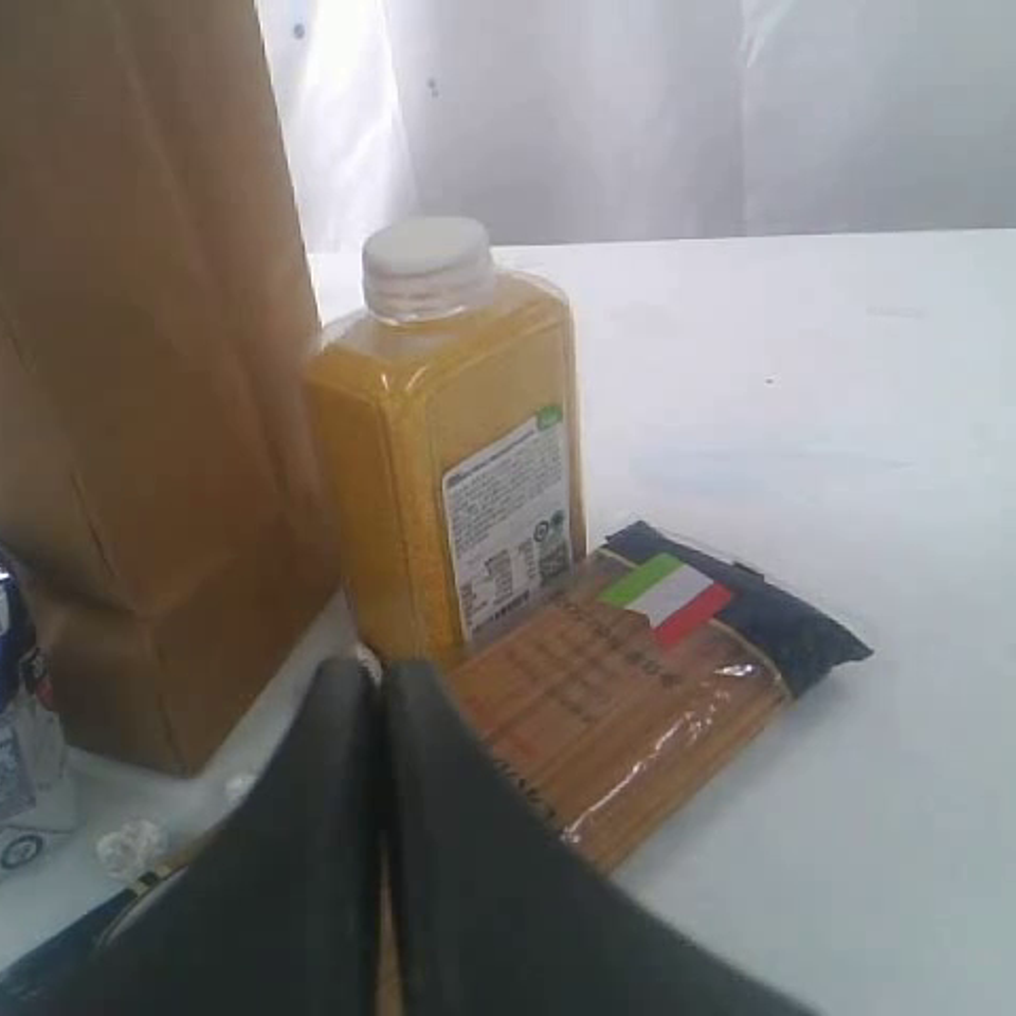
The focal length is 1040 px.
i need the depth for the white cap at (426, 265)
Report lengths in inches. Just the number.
12.6
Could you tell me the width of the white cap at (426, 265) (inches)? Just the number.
1.6
